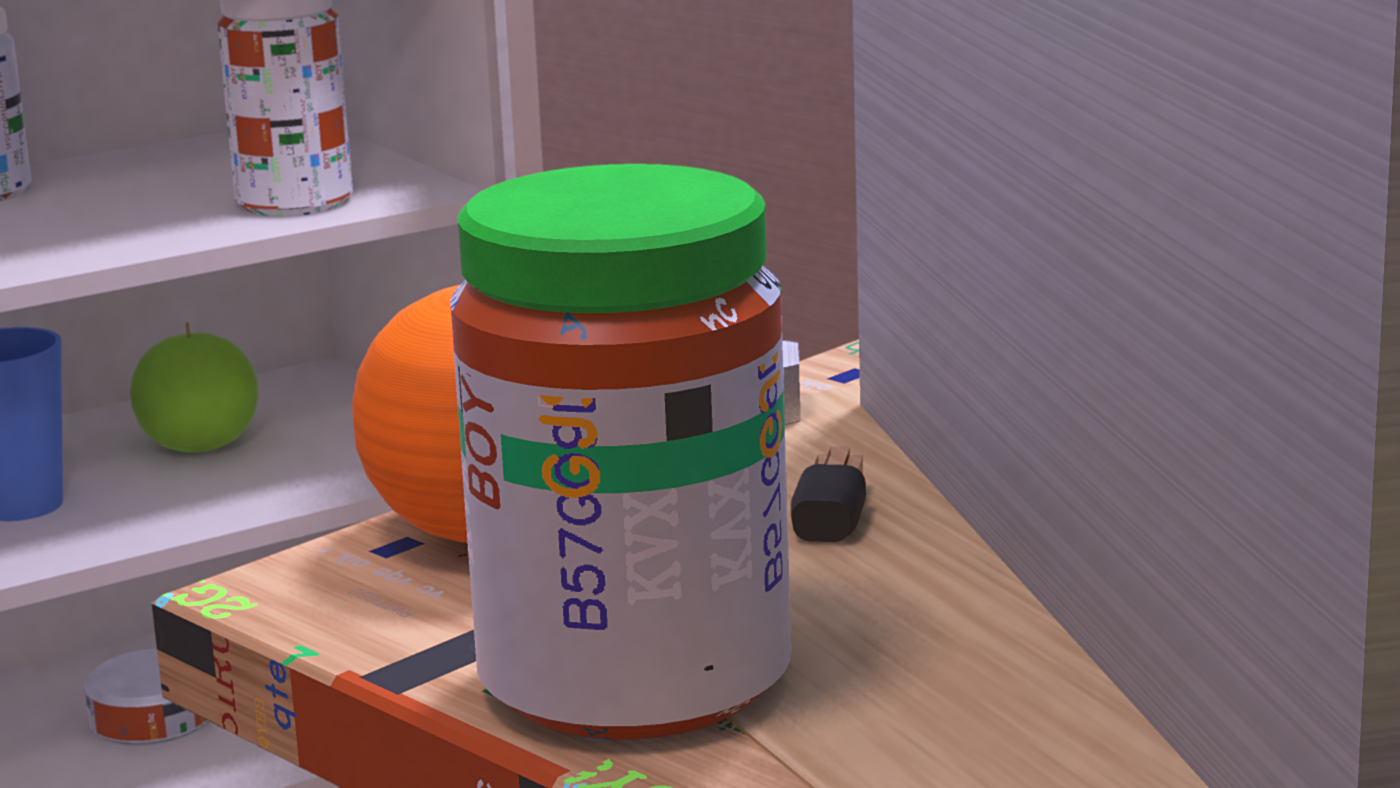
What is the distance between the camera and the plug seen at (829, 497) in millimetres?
639mm.
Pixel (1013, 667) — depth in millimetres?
573mm.
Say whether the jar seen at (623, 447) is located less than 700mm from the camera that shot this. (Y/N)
Y.
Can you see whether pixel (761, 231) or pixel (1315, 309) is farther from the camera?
Pixel (761, 231).
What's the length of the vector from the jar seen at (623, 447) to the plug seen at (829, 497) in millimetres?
130mm.
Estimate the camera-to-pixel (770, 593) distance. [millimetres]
548mm.
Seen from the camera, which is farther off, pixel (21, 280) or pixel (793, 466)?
Pixel (21, 280).
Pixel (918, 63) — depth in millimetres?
649mm.
